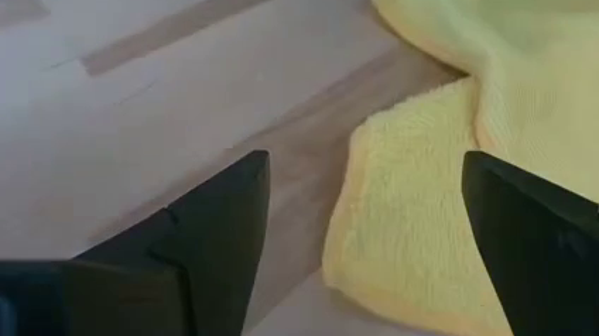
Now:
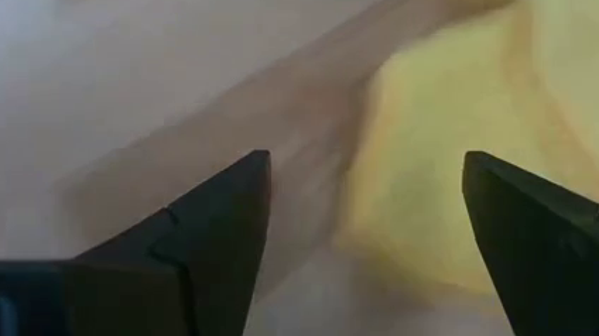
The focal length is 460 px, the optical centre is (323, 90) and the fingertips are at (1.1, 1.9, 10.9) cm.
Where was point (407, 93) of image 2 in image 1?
[382, 148]
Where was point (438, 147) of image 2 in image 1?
[406, 199]
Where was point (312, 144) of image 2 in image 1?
[299, 196]
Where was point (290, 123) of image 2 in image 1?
[280, 178]
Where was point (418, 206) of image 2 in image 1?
[389, 250]
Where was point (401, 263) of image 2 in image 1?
[371, 297]
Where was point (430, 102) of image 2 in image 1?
[399, 161]
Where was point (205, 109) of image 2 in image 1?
[212, 165]
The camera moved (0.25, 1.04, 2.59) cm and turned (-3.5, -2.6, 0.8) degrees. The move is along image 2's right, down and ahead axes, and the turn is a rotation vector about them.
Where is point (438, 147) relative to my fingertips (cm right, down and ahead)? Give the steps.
Same point in image 1: (406, 199)
Lens distortion: small
Without the rotation = (406, 199) rotated by (3.5, 2.6, -0.8) degrees = (428, 169)
Parallax in y = 169 - 147 = 22 px
Pixels from centre = 169 - 90 = 79 px
Depth = (focal length * move down - pixels from centre * move ahead) / parallax = (460 * 1.04 - 79 * 2.59) / 22 = (478.4 - 204.61) / 22 = 273.79 / 22 = 12.4 cm
Right of the camera = (x - centre x) * depth / focal length = (438 - 323) * 12.4 / 460 = 3.1 cm
Down from the camera = (y - centre y) * depth / focal length = (147 - 90) * 12.4 / 460 = 1.5 cm
From the fingertips = (right, down, depth) - fingertips = (3.1, 1.5, 12.4) - (1.1, 1.9, 10.9) = (2.0, -0.4, 1.5) cm
Would the fingertips close on that exact spot? no
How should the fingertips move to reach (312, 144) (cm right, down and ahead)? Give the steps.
Same point in image 1: (299, 196)
Lens distortion: small
Without the rotation = (299, 196) rotated by (3.5, 2.6, -0.8) degrees = (321, 167)
Parallax in y = 167 - 144 = 23 px
Pixels from centre = 167 - 90 = 77 px
Depth = (focal length * move down - pixels from centre * move ahead) / parallax = (460 * 1.04 - 77 * 2.59) / 23 = (478.4 - 199.43) / 23 = 278.97 / 23 = 12.1 cm
Right of the camera = (x - centre x) * depth / focal length = (312 - 323) * 12.1 / 460 = -0.3 cm
Down from the camera = (y - centre y) * depth / focal length = (144 - 90) * 12.1 / 460 = 1.4 cm
From the fingertips = (right, down, depth) - fingertips = (-0.3, 1.4, 12.1) - (1.1, 1.9, 10.9) = (-1.4, -0.5, 1.2) cm
Would the fingertips close on that exact spot? maybe
